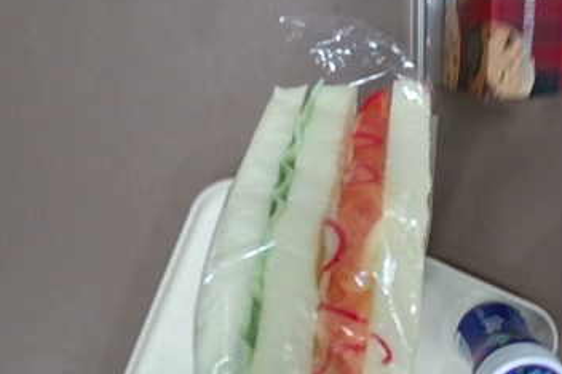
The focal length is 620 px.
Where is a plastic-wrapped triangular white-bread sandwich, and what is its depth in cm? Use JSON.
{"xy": [307, 310], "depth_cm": 13.1}
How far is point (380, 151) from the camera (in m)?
0.16
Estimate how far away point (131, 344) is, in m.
0.43
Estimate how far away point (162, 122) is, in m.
0.38
